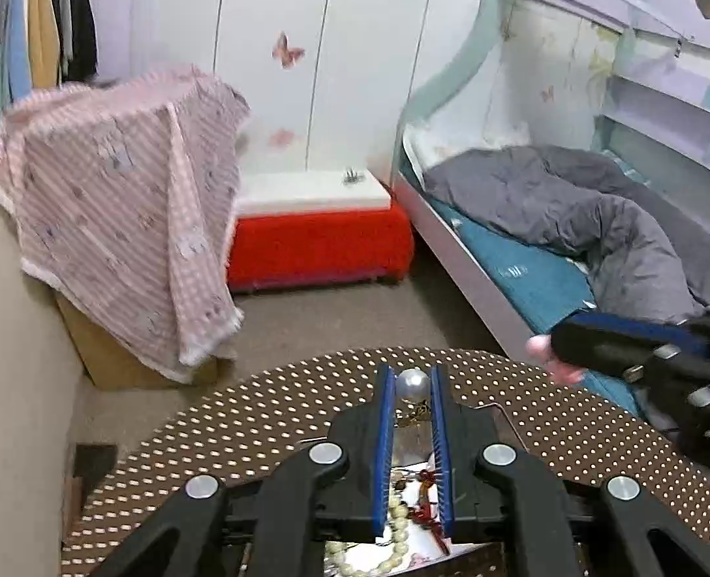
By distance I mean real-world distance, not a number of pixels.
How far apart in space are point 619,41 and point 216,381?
2.376 meters

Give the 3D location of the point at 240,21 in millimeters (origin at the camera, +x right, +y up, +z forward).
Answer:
(-449, 944, 1181)

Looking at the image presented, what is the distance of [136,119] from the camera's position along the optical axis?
69.2cm

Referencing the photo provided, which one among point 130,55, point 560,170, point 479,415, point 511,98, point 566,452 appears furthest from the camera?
point 511,98

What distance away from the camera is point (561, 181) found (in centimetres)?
125.8

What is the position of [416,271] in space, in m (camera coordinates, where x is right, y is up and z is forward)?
(0.269, 0.076, 1.747)

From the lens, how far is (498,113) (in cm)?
161.8

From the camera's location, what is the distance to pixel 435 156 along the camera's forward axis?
57.62 inches

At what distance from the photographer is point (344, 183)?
59.37 inches

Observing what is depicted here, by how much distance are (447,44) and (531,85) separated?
0.474 metres

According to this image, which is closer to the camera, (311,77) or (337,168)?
(311,77)

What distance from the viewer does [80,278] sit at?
83.1 centimetres

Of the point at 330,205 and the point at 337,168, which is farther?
the point at 337,168

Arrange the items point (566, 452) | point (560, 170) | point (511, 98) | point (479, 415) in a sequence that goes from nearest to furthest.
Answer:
point (479, 415)
point (566, 452)
point (560, 170)
point (511, 98)

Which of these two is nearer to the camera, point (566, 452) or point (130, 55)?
point (566, 452)

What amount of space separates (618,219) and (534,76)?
101.7cm

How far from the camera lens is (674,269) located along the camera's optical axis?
73.6cm

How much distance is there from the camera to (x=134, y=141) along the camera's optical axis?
2.340 feet

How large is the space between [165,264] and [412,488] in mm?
791

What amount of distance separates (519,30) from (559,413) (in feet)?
5.621

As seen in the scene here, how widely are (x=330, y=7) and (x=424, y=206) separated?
844mm

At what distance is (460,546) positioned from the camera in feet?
0.754

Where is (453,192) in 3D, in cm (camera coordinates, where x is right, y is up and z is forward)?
(33.3, 33.0, 131.9)
